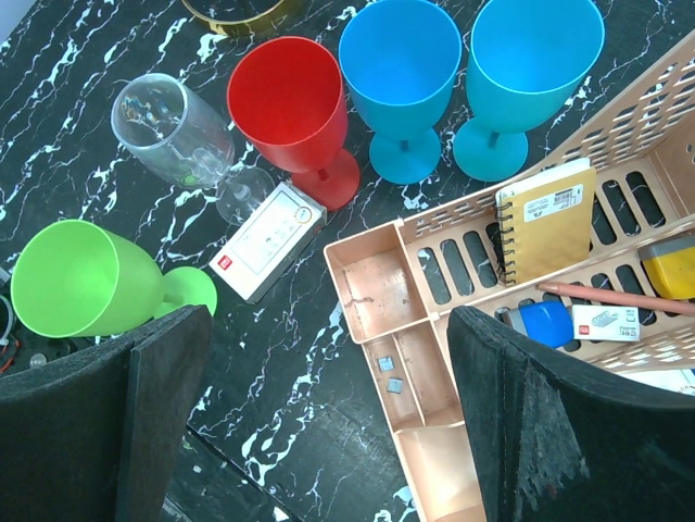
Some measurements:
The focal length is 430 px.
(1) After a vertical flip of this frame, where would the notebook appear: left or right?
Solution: Right
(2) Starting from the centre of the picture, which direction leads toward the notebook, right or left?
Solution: Right
